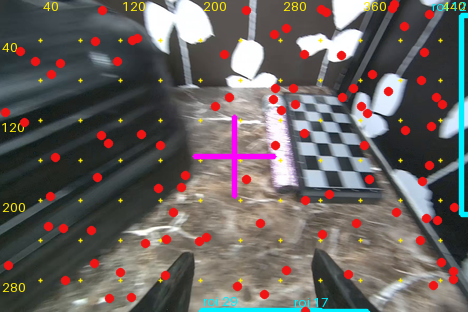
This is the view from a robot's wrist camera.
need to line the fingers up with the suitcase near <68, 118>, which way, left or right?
left
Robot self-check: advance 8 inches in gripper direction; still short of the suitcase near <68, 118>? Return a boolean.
false
